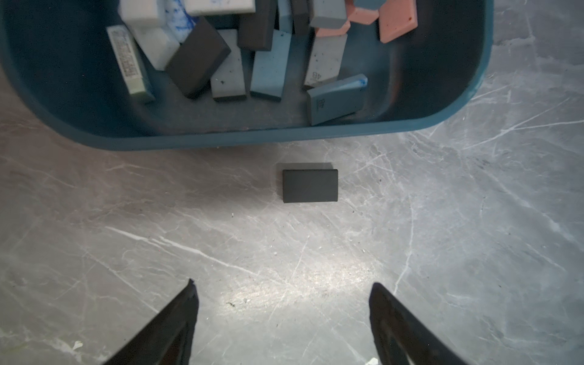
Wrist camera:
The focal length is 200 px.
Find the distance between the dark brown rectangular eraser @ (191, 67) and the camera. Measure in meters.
0.141 meters.

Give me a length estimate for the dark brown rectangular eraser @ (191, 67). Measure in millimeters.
45 millimeters.

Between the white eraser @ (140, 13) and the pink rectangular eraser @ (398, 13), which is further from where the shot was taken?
The pink rectangular eraser.

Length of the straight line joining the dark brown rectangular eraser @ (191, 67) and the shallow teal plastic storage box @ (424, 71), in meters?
0.167 meters.

